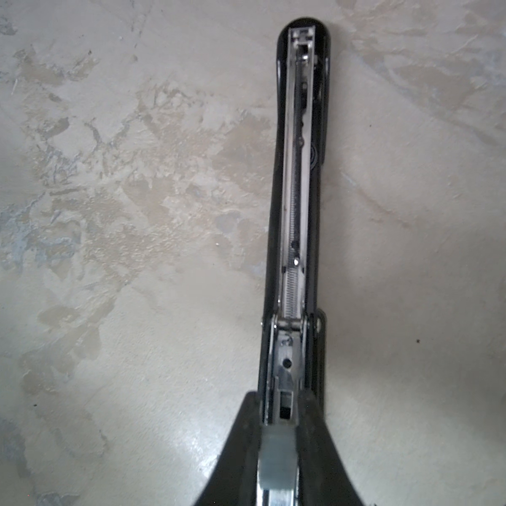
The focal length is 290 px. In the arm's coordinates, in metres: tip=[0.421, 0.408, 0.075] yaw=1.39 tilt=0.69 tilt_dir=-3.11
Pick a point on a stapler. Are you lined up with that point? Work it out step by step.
Stapler: pixel (296, 174)
Going straight down, the gripper lands at: (275, 412)
Offset right in the image ≈ 0.005 m
Offset up in the image ≈ 0.094 m
Image right, in the arm's axes = (cos(yaw), sin(yaw)) = (cos(1.39), sin(1.39)) = (0.180, 0.984)
Image up, in the arm's axes = (-sin(yaw), cos(yaw)) = (-0.984, 0.180)
Move = offset right · image right + offset up · image up = 0.005 · (0.180, 0.984) + 0.094 · (-0.984, 0.180) = (-0.092, 0.022) m
Target = tip + move = (0.421, 0.408) + (-0.092, 0.022) = (0.329, 0.430) m
Length of the move = √((-0.092)² + 0.022²) = 0.095 m
Lined up (within 0.02 m)? 0.095 ≥ 0.02, so no
